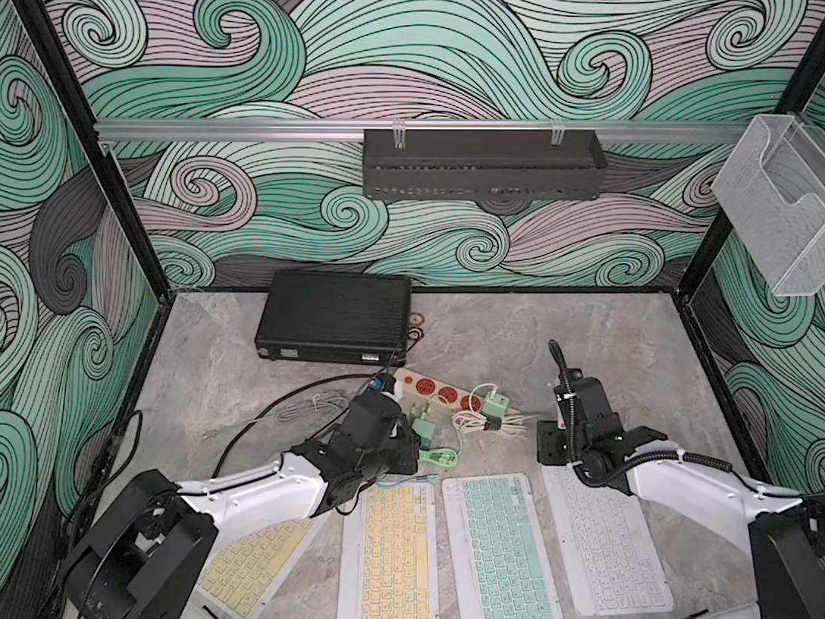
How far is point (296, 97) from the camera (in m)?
0.947
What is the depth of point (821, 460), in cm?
88.9
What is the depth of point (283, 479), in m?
0.585
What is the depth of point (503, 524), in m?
0.894
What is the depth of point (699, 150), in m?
1.019
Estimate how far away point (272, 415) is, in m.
1.024
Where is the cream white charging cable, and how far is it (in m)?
(525, 401), 1.043 m
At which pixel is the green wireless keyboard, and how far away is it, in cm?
(506, 582), 83.2 cm
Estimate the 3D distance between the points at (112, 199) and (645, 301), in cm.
112.4
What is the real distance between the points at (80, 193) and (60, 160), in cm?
7.2
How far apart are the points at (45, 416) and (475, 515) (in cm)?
70.7
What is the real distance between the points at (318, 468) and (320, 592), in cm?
30.4
